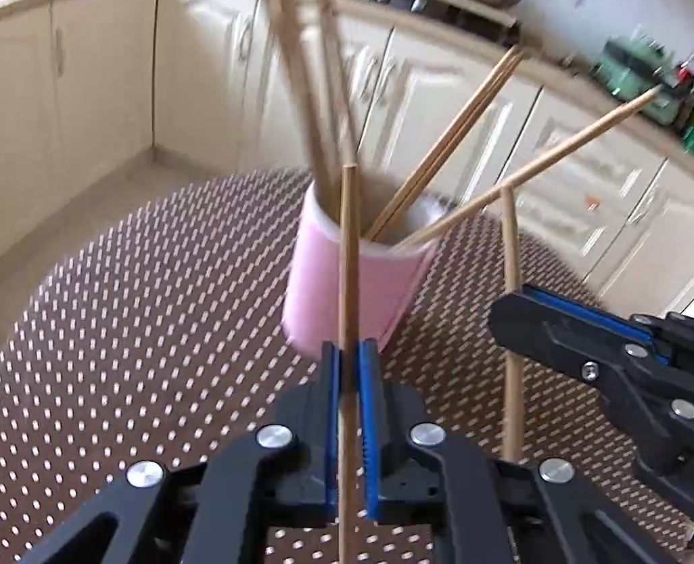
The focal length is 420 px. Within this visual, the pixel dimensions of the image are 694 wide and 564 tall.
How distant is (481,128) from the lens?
0.99 m

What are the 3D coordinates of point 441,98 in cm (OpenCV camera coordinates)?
(24.7, -47.0, 98.3)

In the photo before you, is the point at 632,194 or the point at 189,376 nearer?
the point at 189,376

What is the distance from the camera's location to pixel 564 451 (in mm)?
272

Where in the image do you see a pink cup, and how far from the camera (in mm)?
[382,289], 220 mm

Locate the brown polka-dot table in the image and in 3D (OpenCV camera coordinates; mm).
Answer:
(151,311), at (-140, 23, 276)

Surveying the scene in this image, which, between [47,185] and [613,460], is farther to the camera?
[47,185]

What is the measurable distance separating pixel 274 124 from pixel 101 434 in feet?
3.85

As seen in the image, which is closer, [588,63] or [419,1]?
[419,1]

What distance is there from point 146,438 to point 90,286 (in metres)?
0.13

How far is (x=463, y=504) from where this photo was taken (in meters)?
0.06

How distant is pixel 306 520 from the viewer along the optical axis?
7.0cm

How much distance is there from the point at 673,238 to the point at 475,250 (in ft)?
3.28

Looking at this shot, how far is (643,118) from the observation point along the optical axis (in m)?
0.88

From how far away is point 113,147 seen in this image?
123.2cm

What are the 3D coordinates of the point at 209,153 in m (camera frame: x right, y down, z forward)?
(-0.498, -0.458, 1.393)

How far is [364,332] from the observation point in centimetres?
24.6

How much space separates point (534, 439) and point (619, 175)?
0.95 m

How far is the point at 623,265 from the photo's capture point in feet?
3.52
